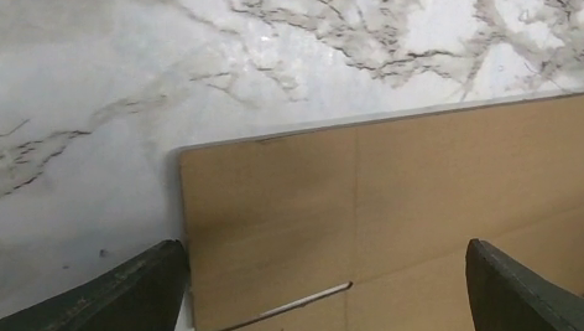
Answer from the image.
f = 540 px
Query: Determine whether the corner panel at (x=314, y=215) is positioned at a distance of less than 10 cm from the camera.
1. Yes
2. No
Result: 2
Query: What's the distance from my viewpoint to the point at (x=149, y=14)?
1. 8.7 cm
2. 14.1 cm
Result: 2
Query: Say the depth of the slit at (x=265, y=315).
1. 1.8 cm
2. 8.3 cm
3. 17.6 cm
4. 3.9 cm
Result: 3
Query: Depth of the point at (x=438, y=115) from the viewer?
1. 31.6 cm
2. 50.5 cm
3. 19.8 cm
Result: 3
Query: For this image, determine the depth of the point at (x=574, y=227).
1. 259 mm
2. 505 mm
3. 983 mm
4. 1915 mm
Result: 1
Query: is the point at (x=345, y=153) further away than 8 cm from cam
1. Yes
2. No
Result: 1
